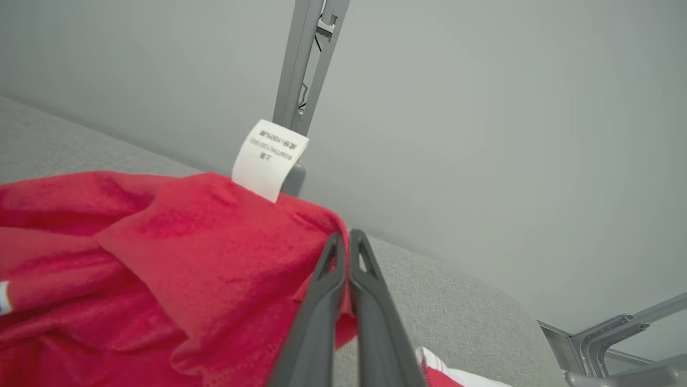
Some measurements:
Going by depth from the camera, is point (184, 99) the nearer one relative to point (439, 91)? no
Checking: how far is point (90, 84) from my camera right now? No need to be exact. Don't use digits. fifty-one centimetres
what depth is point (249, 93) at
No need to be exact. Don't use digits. forty-seven centimetres
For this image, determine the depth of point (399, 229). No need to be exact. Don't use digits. sixty-three centimetres
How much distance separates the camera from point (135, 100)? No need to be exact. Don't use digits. fifty-two centimetres
